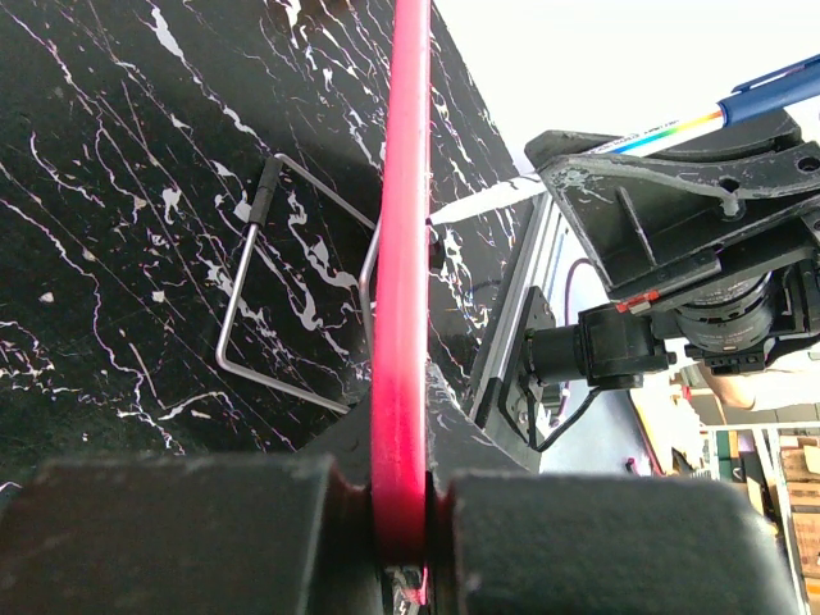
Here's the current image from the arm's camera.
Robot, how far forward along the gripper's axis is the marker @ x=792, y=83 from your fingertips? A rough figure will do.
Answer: 11cm more.
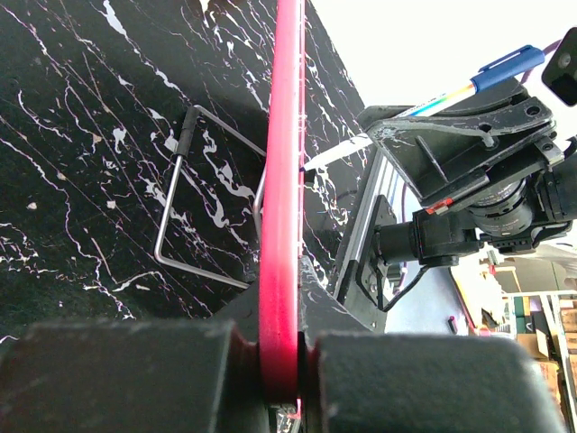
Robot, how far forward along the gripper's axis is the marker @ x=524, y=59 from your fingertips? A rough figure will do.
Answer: 13cm more.
